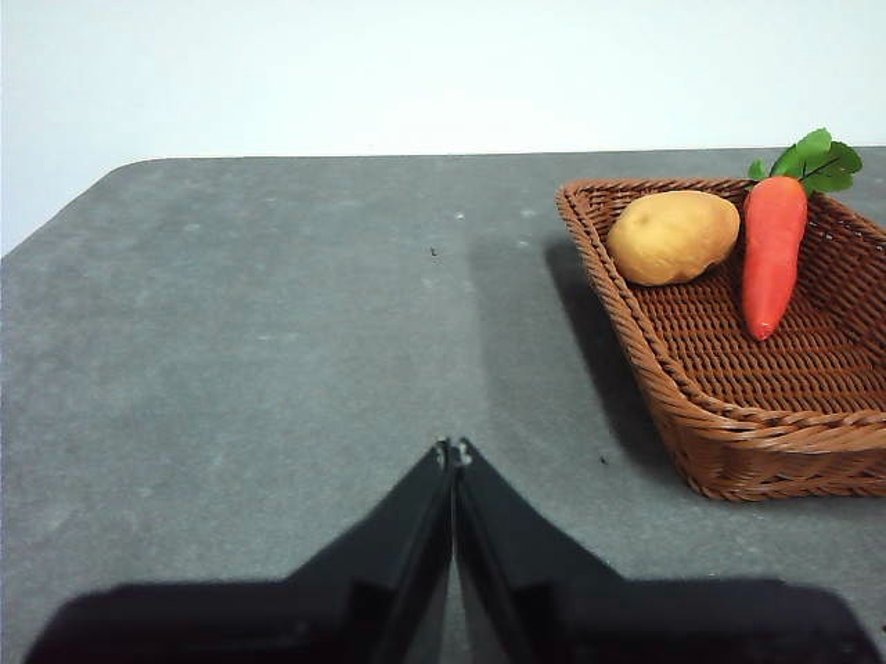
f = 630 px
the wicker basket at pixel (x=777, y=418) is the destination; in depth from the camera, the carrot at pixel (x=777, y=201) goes closer
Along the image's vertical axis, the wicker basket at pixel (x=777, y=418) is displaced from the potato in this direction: down.
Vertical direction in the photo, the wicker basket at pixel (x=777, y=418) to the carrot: up.
